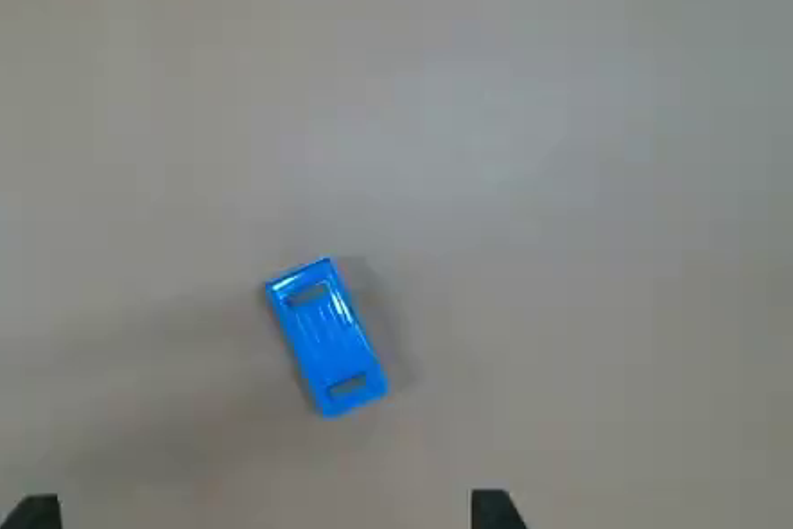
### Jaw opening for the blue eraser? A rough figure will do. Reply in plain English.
51 mm wide.

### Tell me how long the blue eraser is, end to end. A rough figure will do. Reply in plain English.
Approximately 108 mm.

